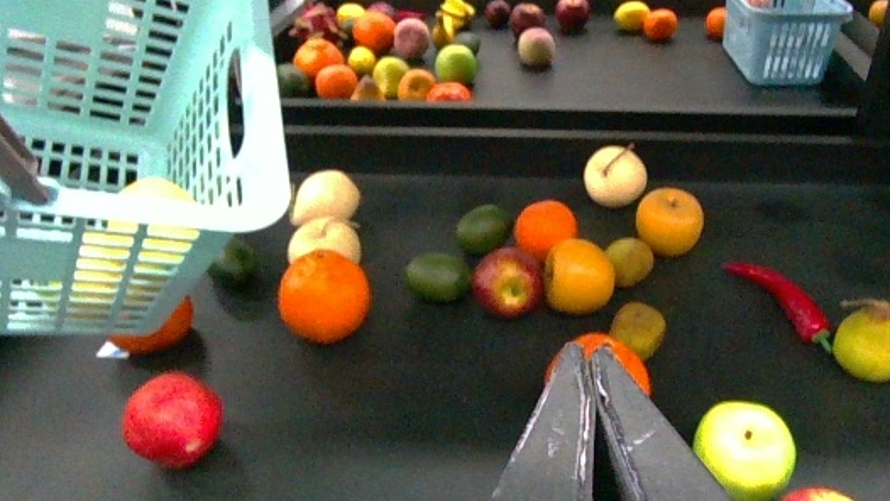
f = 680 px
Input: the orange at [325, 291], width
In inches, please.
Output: approx. 3.8 in
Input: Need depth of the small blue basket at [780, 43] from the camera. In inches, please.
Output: approx. 54.6 in
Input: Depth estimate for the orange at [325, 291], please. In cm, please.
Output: approx. 69.9 cm
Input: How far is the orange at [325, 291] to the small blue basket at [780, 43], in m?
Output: approx. 1.097 m
